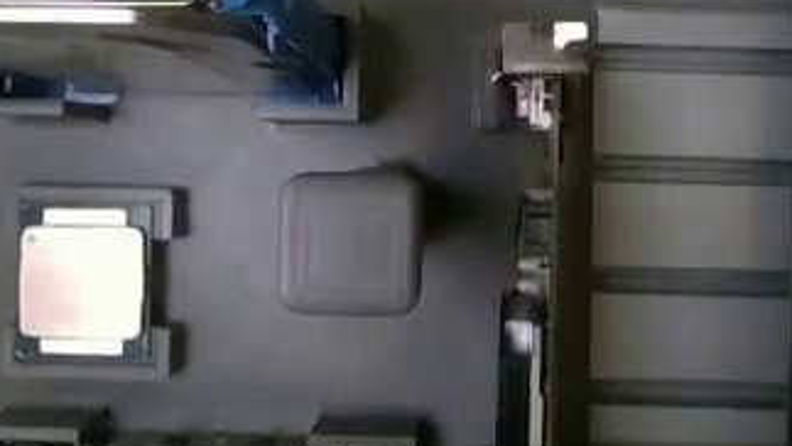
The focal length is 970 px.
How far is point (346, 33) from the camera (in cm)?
30.2
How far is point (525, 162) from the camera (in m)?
0.34
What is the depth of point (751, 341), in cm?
34.1
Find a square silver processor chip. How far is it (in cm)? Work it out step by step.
Position in the image: (84, 273)
Endpoints: (21, 281), (143, 286)
Span in the image = sqrt((143 - 21)^2 + (286 - 281)^2) = 122 px
Actual span: about 4.2 cm
Depth = focal length * actual span / span in the image = 970 * 4.2 / 122 = 33.4 cm
